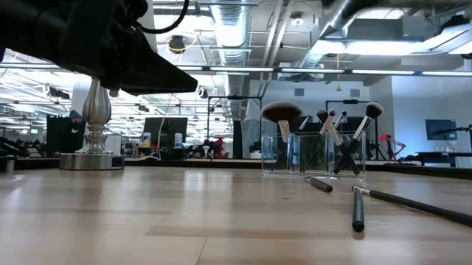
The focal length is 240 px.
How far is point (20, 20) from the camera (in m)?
0.220
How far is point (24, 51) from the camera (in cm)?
23.9
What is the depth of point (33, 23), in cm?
22.2
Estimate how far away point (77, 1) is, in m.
0.171
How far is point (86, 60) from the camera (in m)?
0.173
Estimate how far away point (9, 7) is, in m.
0.219
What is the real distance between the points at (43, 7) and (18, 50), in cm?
5.1
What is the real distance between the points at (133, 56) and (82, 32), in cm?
5.9
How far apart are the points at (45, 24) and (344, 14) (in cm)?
33.2
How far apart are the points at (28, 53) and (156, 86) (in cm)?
12.9
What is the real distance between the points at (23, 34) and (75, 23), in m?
0.100
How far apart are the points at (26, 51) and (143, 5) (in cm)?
12.7
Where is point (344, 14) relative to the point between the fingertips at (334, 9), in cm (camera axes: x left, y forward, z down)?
-1.5, 0.7, 0.2
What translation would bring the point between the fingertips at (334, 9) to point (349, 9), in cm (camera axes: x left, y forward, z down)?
-2.0, 0.0, -0.1
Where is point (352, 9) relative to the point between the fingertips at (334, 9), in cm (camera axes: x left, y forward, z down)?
-2.1, -0.3, 0.1
